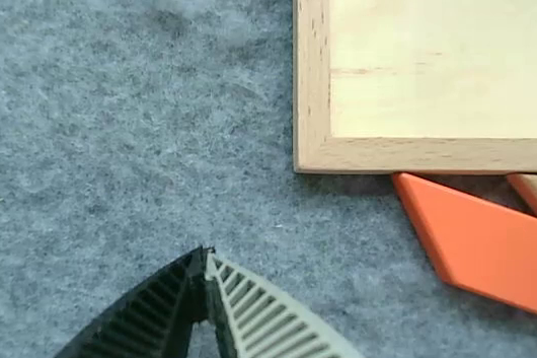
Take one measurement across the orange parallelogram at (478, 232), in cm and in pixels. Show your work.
True size: about 2.5 cm
Edge pixels: (460, 287), (489, 202)
Size in the image = sqrt((489 - 460)^2 + (287 - 202)^2) = 90 px
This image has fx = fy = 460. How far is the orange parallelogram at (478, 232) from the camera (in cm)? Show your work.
Distance from the camera = focal length * true size / size in the image = 460 * 2.5 / 90 = 12.8 cm
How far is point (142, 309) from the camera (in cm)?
10.3
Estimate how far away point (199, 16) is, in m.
0.140
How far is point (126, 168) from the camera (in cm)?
13.6
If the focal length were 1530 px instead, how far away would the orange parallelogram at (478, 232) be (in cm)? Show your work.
Distance from the camera = focal length * true size / size in the image = 1530 * 2.5 / 90 = 42.5 cm
